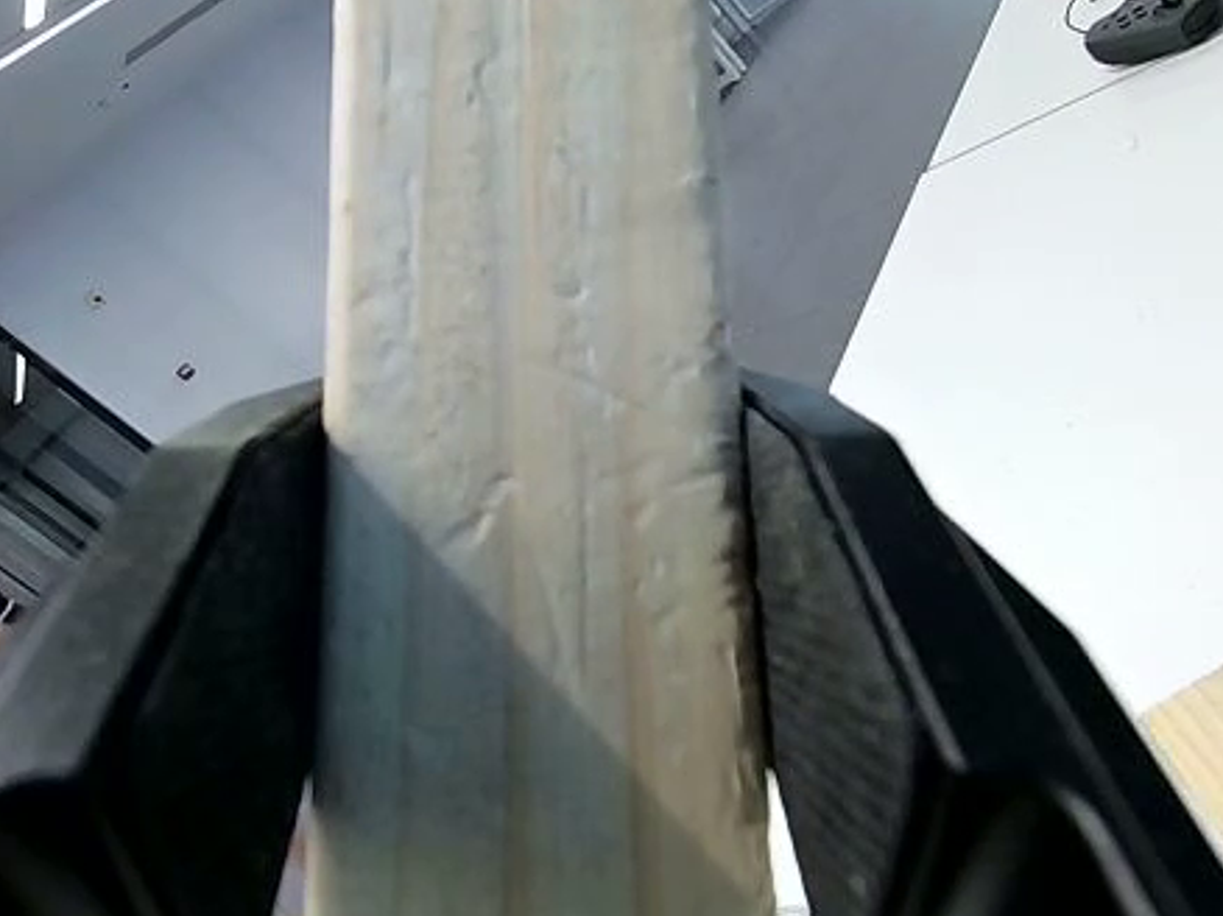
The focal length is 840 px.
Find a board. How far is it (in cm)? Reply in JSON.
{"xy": [537, 791], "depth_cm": 7.3}
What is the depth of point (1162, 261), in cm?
45.1
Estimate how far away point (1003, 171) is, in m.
0.646
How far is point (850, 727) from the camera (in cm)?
6.2
